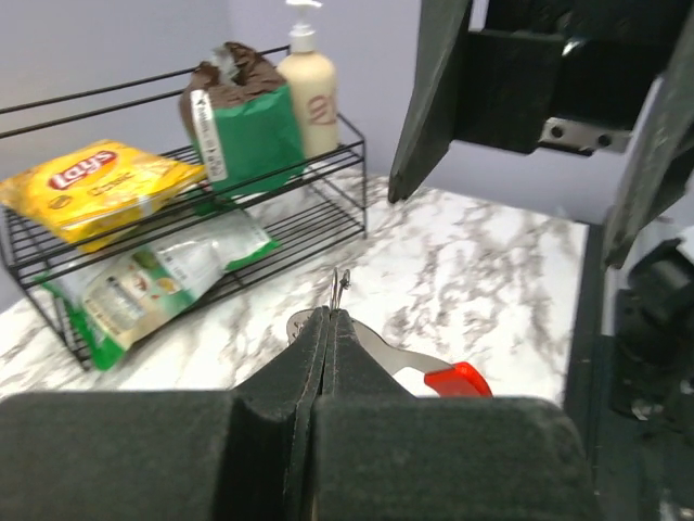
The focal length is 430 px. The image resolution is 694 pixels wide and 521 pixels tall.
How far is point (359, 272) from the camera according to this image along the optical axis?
2.054 feet

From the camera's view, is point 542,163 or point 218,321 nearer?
point 218,321

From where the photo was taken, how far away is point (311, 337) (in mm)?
115

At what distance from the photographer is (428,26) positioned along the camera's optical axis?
6.29 inches

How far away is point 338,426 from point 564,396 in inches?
20.53

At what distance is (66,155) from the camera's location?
1.781ft

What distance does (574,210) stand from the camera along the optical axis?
29.35 inches

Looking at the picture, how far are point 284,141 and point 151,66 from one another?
1.146 ft

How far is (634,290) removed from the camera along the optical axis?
1.498ft

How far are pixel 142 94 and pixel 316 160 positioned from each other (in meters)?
0.354

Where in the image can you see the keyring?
[378, 346]

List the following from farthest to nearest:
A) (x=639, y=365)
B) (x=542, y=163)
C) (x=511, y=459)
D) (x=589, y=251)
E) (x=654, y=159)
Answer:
(x=542, y=163), (x=589, y=251), (x=639, y=365), (x=654, y=159), (x=511, y=459)

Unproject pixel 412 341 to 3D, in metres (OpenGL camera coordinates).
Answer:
(0.079, -0.095, -0.533)

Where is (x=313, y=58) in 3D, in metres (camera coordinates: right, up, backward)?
(-0.045, 0.258, -0.525)

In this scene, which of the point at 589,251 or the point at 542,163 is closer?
the point at 589,251

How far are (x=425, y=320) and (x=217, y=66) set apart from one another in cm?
39.2

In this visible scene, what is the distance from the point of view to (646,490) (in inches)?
15.68

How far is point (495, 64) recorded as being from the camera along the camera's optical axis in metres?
0.184
